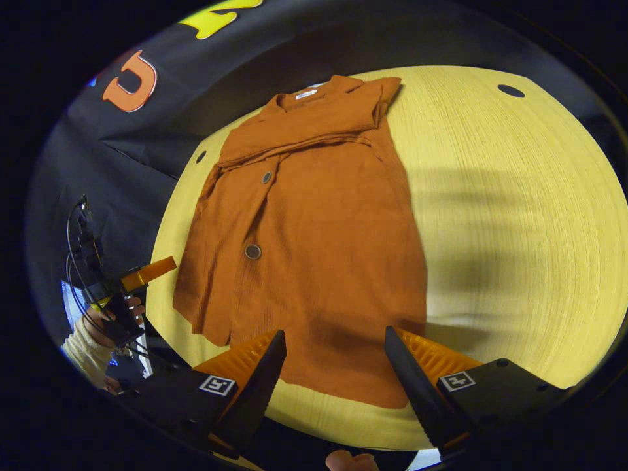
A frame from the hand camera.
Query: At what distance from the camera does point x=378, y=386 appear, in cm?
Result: Looks like 13.5 centimeters.
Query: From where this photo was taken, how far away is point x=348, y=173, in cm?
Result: Looks like 23.7 centimeters.
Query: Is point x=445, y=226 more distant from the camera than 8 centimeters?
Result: Yes
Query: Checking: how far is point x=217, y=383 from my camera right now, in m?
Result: I'd estimate 0.062 meters.
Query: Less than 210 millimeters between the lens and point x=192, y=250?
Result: No
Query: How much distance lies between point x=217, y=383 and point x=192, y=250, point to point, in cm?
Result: Straight line: 36.8 centimeters.
